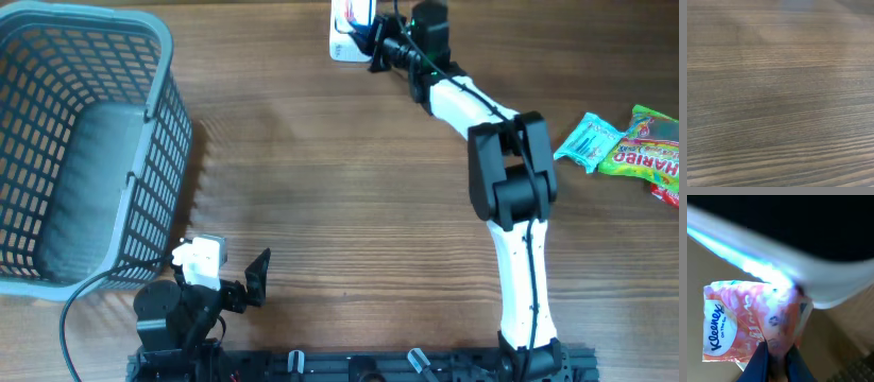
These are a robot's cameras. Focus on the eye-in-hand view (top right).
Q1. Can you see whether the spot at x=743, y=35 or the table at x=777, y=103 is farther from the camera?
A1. The spot at x=743, y=35

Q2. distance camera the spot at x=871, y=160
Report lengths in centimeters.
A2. 25.2 centimeters

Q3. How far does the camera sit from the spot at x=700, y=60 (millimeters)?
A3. 295 millimeters

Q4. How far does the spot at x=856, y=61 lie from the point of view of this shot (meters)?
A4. 0.368 meters

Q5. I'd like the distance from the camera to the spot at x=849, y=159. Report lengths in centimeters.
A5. 24.7 centimeters

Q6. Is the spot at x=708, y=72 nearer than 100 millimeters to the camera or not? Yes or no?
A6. No

